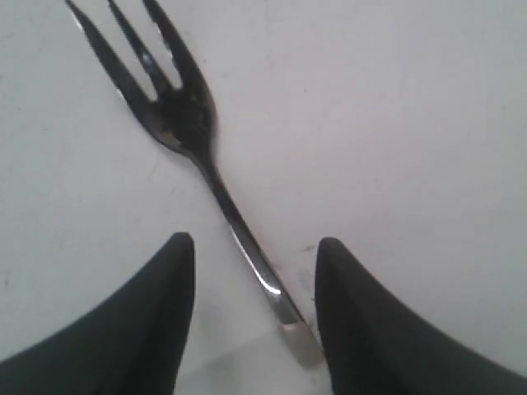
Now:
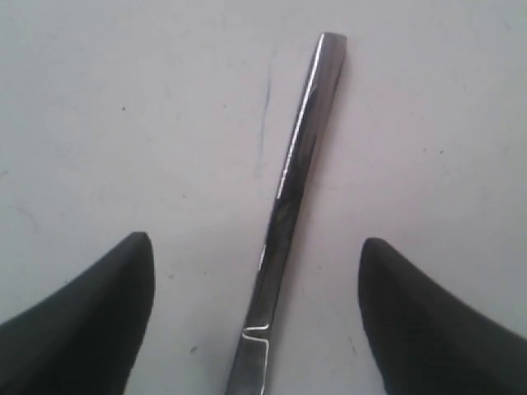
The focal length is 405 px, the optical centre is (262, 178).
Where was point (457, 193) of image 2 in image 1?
out of view
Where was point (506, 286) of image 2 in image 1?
out of view
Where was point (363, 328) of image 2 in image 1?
on the gripper
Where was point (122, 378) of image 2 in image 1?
on the gripper
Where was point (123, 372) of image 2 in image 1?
on the gripper
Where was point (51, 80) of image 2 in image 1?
out of view
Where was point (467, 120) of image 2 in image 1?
out of view
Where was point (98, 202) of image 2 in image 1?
out of view
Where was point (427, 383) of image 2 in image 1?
on the gripper
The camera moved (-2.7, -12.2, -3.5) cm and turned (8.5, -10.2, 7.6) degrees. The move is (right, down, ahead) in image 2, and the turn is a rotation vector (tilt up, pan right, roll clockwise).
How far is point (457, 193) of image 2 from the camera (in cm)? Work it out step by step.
Same point in image 1: out of view, so can't triangulate
Estimated depth ≈ 14.8 cm
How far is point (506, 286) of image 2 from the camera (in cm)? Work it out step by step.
Same point in image 1: out of view, so can't triangulate
Estimated depth ≈ 15.4 cm
